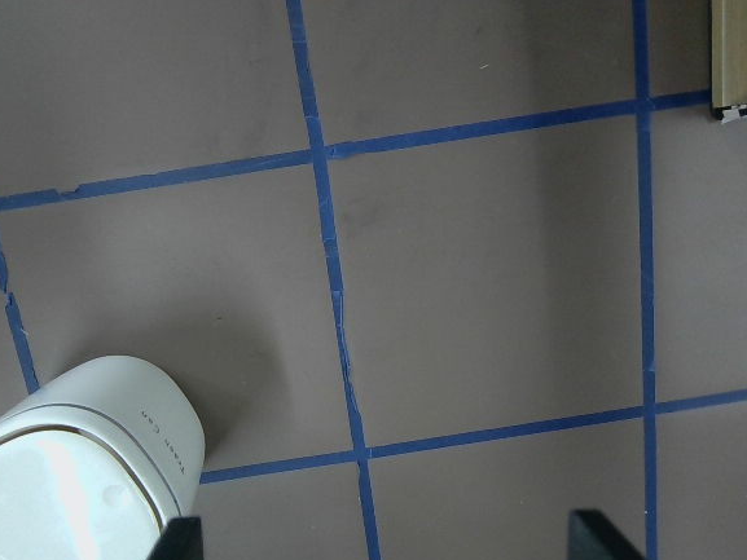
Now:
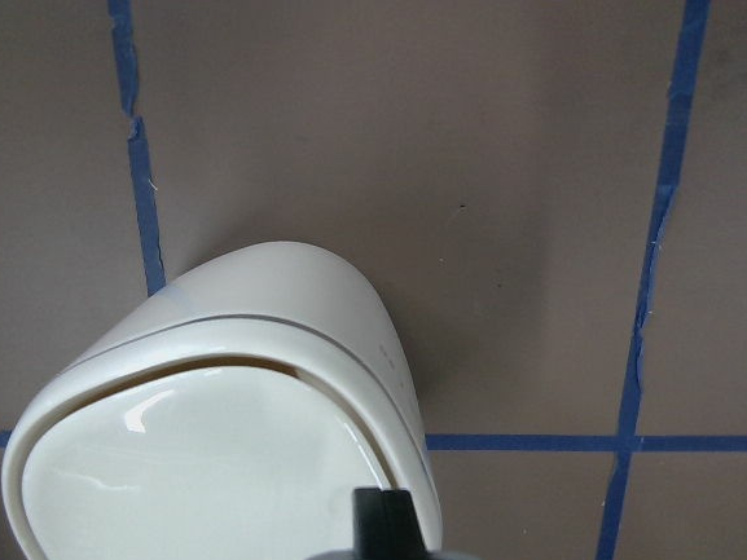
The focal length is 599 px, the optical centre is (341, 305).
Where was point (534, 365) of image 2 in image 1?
[288, 411]
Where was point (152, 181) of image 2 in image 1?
[23, 329]
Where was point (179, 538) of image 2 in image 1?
[30, 530]
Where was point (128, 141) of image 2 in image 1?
[5, 307]
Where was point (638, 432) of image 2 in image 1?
[367, 445]
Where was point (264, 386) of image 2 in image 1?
[59, 437]
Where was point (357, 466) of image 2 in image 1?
[116, 473]
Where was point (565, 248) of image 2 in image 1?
[287, 336]
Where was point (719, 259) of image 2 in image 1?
[381, 329]
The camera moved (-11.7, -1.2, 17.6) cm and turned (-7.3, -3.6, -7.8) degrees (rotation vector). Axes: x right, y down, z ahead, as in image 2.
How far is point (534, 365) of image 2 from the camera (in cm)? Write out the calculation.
In image 1: (288, 411)
Lens distortion: small
Without the rotation = (288, 411) rotated by (7.3, 3.6, 7.8) degrees = (318, 328)
Parallax in x = 318 - 534 = -216 px
Pixels from centre = 318 - 341 = -23 px
Depth = (focal length * move right - pixels from centre * move ahead) / parallax = (599 * (-11.7) - (-23) * 17.6) / (-216) = (-7008.3 - (-404.8)) / (-216) = -6603.5 / (-216) = 30.6 cm
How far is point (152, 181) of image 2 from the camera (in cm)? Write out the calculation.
In image 1: (23, 329)
Lens distortion: small
Without the rotation = (23, 329) rotated by (7.3, 3.6, 7.8) degrees = (72, 213)
Parallax in x = 72 - 152 = -80 px
Pixels from centre = 72 - 341 = -269 px
Depth = (focal length * move right - pixels from centre * move ahead) / parallax = (599 * (-11.7) - (-269) * 17.6) / (-80) = (-7008.3 - (-4734.4)) / (-80) = -2273.9 / (-80) = 28.4 cm
